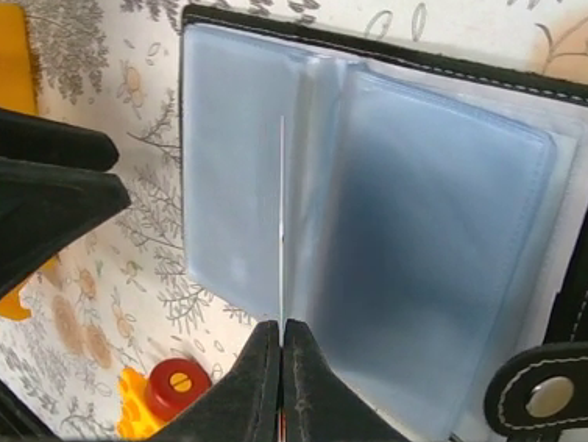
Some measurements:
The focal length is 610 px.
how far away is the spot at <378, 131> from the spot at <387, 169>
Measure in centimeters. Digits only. 1.0
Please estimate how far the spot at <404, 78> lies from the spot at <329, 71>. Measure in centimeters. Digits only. 2.3
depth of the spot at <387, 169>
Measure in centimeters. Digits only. 16.1
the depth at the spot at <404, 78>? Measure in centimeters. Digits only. 15.7
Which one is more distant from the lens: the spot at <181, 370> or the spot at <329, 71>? spot at <181, 370>
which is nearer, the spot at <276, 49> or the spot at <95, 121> spot at <276, 49>
